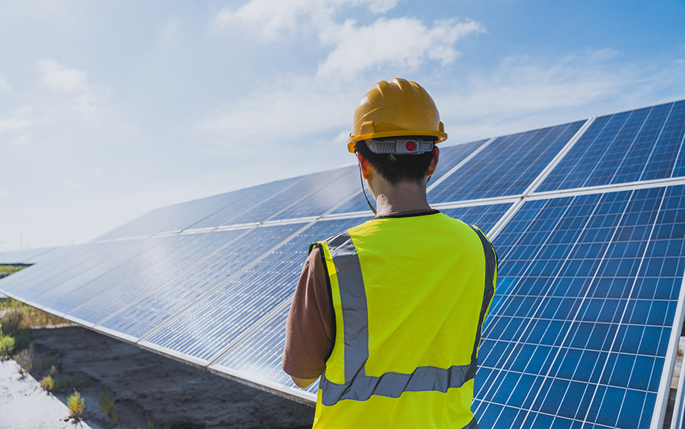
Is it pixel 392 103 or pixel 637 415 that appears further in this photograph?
pixel 637 415

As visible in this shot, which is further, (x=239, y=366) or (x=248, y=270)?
(x=248, y=270)

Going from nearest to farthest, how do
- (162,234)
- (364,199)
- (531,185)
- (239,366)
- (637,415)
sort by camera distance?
(637,415), (239,366), (531,185), (364,199), (162,234)

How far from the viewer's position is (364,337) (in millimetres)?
1530

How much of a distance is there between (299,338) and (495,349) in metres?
2.40

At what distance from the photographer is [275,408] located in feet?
25.2

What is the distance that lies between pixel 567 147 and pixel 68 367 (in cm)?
1221

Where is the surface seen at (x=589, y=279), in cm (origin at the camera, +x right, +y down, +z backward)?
(223, 59, -375)

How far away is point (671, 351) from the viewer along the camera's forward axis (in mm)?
2797

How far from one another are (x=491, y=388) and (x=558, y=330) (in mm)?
785

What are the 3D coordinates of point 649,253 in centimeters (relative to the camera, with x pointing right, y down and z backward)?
(281, 36, -381)

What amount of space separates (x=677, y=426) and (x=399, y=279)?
239cm

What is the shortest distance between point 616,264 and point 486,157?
5.15 m

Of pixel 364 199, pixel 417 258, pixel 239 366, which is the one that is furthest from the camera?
pixel 364 199

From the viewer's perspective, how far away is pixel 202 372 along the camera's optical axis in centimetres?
962

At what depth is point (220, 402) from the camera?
797cm

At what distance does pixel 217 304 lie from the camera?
19.6 ft

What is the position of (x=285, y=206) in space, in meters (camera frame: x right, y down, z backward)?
(-1.43, -0.20, -10.45)

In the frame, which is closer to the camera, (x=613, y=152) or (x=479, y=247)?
(x=479, y=247)

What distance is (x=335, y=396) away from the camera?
62.7 inches

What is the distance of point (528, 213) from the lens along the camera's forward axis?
5266 mm

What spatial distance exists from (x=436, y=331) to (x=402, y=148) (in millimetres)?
752

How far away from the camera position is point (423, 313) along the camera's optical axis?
163cm
